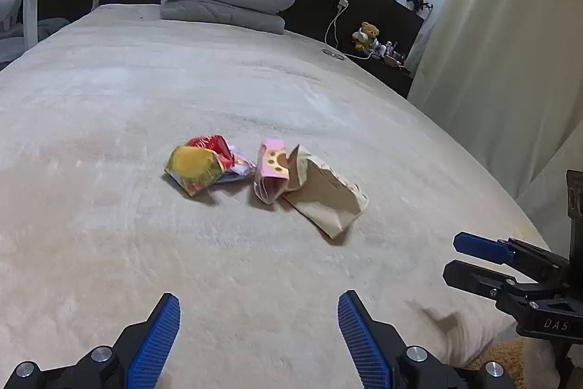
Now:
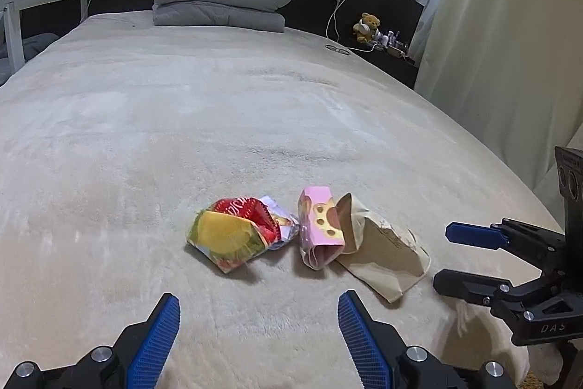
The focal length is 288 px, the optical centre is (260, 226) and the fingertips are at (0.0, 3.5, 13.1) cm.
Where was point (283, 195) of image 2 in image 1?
[248, 151]
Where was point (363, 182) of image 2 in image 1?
[323, 150]
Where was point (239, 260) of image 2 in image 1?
[202, 183]
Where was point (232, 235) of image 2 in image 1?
[198, 163]
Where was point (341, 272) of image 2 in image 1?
[288, 209]
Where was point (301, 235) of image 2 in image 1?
[256, 173]
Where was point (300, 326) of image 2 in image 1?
[246, 241]
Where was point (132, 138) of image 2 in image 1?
[131, 101]
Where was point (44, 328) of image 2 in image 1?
[41, 220]
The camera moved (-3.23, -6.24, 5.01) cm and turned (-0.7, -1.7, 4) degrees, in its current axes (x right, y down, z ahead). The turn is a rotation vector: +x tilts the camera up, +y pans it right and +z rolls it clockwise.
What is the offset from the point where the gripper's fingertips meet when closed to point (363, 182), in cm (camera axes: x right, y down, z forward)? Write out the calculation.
In image 1: (323, 150)
Lens distortion: small
Corrected for the turn = (323, 150) rotated by (0.7, 1.7, -4) degrees = (327, 141)
Disparity in y = 141 − 182 = -41 px
Pixels from centre = 141 − 226 = -85 px
Depth = (focal length × move down − pixels from centre × move ahead) / disparity = (288 × (-6.24) − (-85) × 5.01) / (-41) = (-1797.12 − (-425.85)) / (-41) = -1371.27 / (-41) = 33.4 cm
Right of the camera ≈ 12.6 cm
Down from the camera ≈ -5.4 cm
From the fingertips = (right, down, depth) − fingertips = (12.6, -5.4, 33.4) − (0.0, 3.5, 13.1) = (12.6, -8.9, 20.3) cm
Between the fingers? no
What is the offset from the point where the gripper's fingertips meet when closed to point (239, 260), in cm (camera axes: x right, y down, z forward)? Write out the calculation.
In image 1: (202, 183)
Lens distortion: small
Corrected for the turn = (202, 183) rotated by (0.7, 1.7, -4) degrees = (208, 183)
Disparity in y = 183 − 260 = -77 px
Pixels from centre = 183 − 226 = -43 px
Depth = (focal length × move down − pixels from centre × move ahead) / disparity = (288 × (-6.24) − (-43) × 5.01) / (-77) = (-1797.12 − (-215.43)) / (-77) = -1581.69 / (-77) = 20.5 cm
Right of the camera = (x − centre x) × depth / focal length = (239 − 260) × 20.5 / 288 = -1.5 cm
Down from the camera = (y − centre y) × depth / focal length = (260 − 226) × 20.5 / 288 = 2.4 cm
From the fingertips = (right, down, depth) − fingertips = (-1.5, 2.4, 20.5) − (0.0, 3.5, 13.1) = (-1.5, -1.1, 7.4) cm
Between the fingers? no
